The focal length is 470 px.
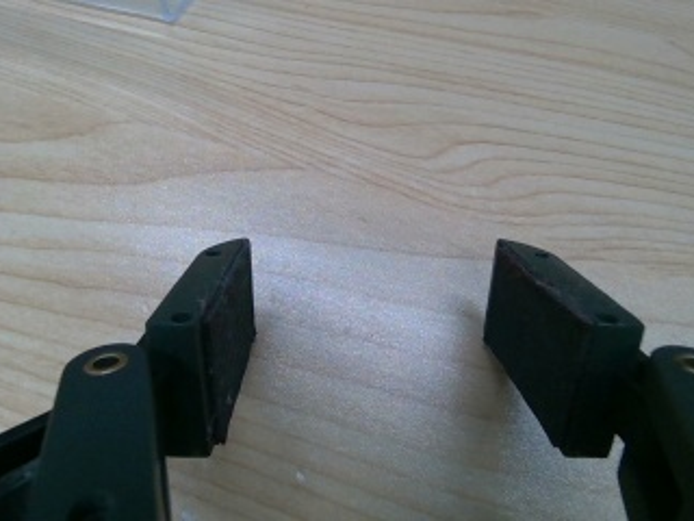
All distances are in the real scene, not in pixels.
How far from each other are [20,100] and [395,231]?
0.122 m

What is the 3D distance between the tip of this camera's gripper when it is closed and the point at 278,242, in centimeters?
2.7

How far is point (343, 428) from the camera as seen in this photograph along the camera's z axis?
0.325 feet

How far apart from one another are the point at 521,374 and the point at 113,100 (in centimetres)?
13.7

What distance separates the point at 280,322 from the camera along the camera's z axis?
11.0 centimetres

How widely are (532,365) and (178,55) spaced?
0.468 ft

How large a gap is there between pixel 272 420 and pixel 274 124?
0.085m

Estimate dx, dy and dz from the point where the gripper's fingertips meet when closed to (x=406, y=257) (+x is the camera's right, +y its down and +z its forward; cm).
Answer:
(1.0, -0.7, 0.7)

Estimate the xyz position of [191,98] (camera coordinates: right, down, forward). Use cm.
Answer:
(-4.8, -5.0, 14.4)

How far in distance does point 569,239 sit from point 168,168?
4.35 inches

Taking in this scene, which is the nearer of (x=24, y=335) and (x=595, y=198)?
(x=24, y=335)

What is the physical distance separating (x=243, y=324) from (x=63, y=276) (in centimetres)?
5.7

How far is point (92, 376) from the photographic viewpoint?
0.060 metres

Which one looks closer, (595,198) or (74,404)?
(74,404)

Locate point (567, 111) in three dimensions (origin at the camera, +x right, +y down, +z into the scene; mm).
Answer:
(68, -46, 148)

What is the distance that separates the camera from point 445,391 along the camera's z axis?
0.341ft

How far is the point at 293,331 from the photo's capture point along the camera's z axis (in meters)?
0.109

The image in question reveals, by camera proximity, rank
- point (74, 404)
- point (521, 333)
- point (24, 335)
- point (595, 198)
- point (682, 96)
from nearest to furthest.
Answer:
point (74, 404) < point (521, 333) < point (24, 335) < point (595, 198) < point (682, 96)

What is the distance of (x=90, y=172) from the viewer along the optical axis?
0.129 metres

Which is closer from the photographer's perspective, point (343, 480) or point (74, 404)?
point (74, 404)

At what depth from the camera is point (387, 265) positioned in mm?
119

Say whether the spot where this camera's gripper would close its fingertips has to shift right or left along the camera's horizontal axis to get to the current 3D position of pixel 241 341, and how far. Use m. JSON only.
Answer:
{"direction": "left", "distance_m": 0.024}

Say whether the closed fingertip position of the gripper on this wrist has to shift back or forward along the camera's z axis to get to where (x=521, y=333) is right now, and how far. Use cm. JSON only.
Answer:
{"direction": "back", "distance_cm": 2.9}

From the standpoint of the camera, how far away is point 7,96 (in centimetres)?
14.2

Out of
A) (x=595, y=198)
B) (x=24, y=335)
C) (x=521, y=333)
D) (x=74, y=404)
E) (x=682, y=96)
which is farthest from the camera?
(x=682, y=96)

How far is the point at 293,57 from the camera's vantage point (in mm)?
155

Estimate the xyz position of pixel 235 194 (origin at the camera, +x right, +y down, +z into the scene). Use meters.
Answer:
(-0.030, -0.018, 0.127)
